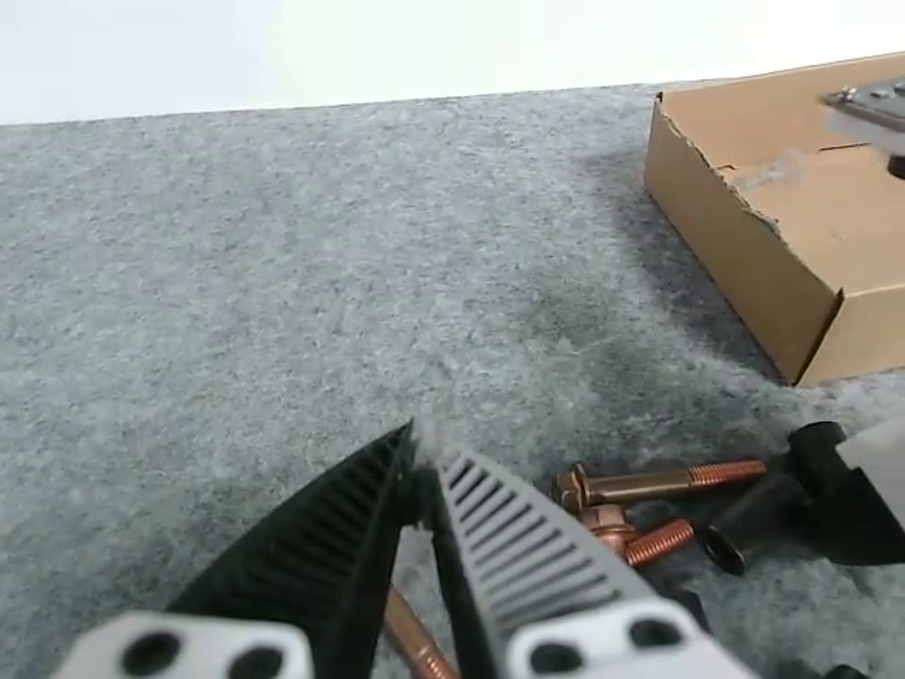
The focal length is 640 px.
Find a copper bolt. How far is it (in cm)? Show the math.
Position in the image: (413, 642)
Edges: (397, 650), (426, 630)
Size in the image = √((426 − 397)² + (650 − 630)²) = 35 px
Real size ≈ 1.0 cm
Depth = focal length × real size ÷ size in the image = 640 × 1.0 ÷ 35 = 18.3 cm
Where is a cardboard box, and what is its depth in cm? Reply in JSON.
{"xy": [789, 208], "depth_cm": 33.0}
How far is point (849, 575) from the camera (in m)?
0.20
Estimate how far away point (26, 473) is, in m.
0.25
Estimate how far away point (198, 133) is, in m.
0.44
